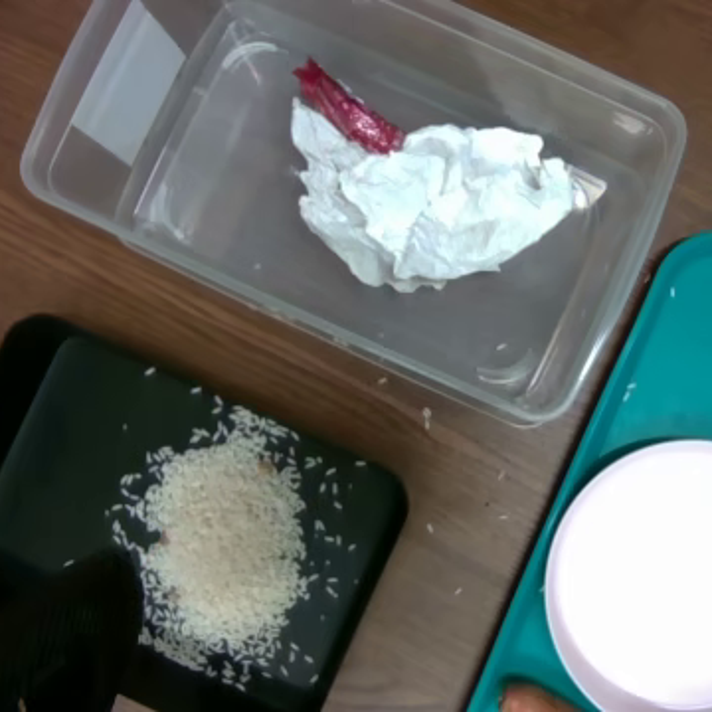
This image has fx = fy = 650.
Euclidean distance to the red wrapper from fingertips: 0.348 metres
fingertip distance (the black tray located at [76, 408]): 0.410 metres
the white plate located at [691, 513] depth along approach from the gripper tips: 0.259 metres
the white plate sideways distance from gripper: 0.157 metres right
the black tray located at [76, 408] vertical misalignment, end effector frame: 0.144 metres down
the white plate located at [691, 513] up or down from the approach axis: down
